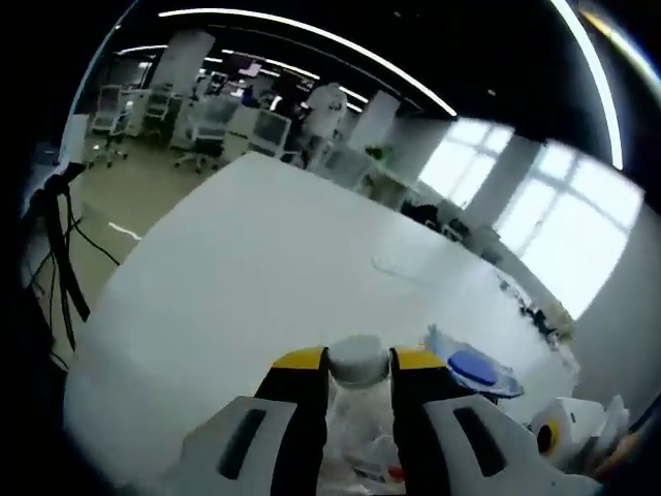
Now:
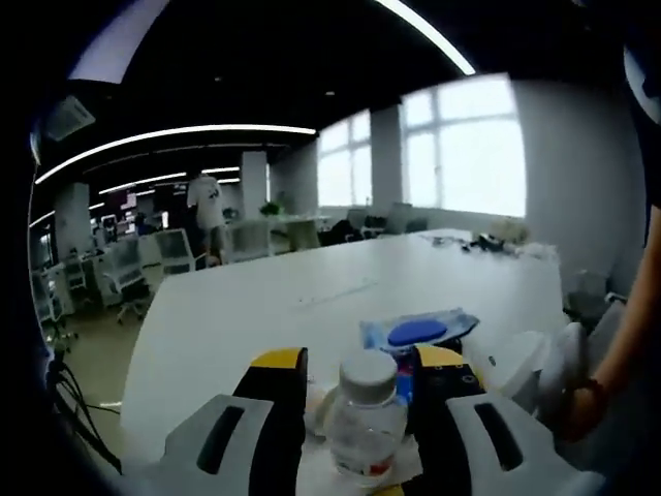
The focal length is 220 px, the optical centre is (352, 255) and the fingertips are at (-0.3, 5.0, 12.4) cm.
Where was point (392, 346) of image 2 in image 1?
[452, 370]
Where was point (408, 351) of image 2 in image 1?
[461, 384]
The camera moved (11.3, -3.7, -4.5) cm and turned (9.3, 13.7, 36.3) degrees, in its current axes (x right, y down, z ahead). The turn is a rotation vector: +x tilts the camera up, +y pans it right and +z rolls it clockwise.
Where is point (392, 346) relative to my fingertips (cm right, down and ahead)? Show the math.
In image 1: (452, 370)
Lens distortion: too large to triangulate
Depth ≈ 35.7 cm
Right of the camera ≈ 7.0 cm
Down from the camera ≈ 16.0 cm
From the fingertips = (right, down, depth) - fingertips = (7.0, 16.0, 35.7) - (-0.3, 5.0, 12.4) = (7.3, 11.0, 23.3) cm
Between the fingers? no
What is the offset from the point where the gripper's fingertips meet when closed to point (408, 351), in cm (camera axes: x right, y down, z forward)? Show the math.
In image 1: (461, 384)
Lens distortion: too large to triangulate
Depth ≈ 32.6 cm
Right of the camera ≈ 9.0 cm
Down from the camera ≈ 15.7 cm
From the fingertips = (right, down, depth) - fingertips = (9.0, 15.7, 32.6) - (-0.3, 5.0, 12.4) = (9.3, 10.7, 20.2) cm
Between the fingers? no
